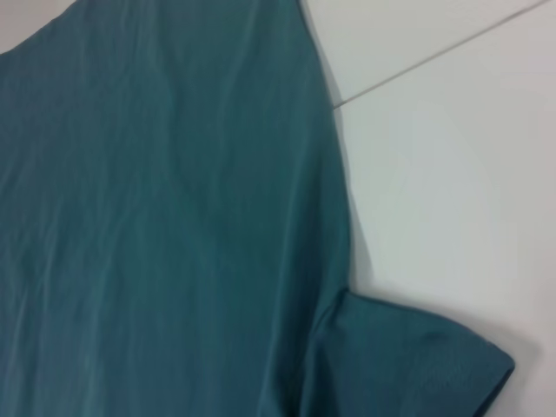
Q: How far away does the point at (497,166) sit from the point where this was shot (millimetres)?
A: 244 mm
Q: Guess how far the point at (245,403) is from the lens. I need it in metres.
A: 0.247 m
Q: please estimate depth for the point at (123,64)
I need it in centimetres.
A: 44.9 cm
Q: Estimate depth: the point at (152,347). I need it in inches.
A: 11.5 in
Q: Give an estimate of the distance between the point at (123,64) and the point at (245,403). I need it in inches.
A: 12.5 in
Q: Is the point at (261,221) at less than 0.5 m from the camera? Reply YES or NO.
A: YES
